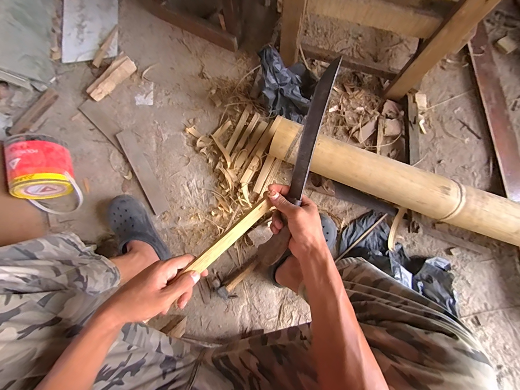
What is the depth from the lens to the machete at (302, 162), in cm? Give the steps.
Edge pixels: (340, 57), (267, 265)
Real size across the view ≈ 38.0 cm
Size in pixels = √((340 - 267)² + (265 - 57)²) = 220 px
Focal length ≈ 220 px
Distance from the camera = focal length · real size / size in pixels = 220 · 38.0 / 220 = 38.0 cm
